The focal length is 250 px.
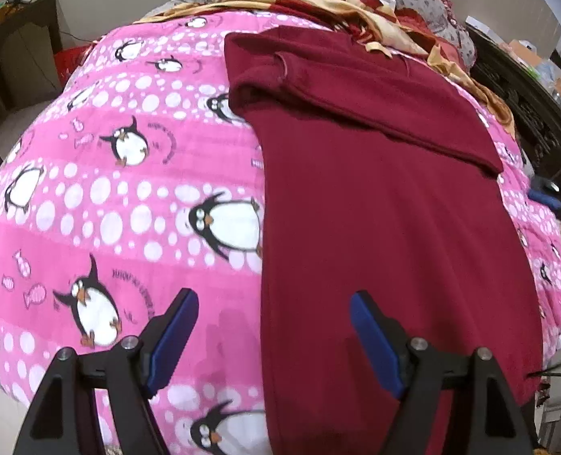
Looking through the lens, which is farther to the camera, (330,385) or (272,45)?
(272,45)

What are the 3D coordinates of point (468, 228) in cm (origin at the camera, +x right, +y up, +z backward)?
(19.6, -0.1, -20.4)

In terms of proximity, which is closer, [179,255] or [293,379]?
[293,379]

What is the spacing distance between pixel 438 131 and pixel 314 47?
0.665ft

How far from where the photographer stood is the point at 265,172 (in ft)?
0.642

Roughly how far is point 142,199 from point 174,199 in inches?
0.99

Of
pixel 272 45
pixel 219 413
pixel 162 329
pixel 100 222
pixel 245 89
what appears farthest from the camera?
pixel 272 45

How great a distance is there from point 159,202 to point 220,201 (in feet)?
0.154

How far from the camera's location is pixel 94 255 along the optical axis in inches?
5.31

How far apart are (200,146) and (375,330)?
0.192 meters

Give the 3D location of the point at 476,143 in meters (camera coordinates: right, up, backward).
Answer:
(0.308, 0.131, -0.278)

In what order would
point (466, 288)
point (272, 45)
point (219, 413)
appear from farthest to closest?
point (272, 45)
point (466, 288)
point (219, 413)

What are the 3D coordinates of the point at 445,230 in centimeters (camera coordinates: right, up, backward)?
(15.4, -0.3, -19.4)

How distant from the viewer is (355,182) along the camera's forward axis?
20.5cm

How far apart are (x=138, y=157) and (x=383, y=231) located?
21.1cm

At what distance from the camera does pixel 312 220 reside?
0.180 m

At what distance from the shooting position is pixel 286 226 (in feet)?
0.572

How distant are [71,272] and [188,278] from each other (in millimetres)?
87

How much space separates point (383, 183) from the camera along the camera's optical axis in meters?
0.212

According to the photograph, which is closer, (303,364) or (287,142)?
(303,364)

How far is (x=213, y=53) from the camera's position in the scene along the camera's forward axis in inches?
10.50

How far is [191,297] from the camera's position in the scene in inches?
4.08

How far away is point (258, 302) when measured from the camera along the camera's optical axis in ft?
0.499
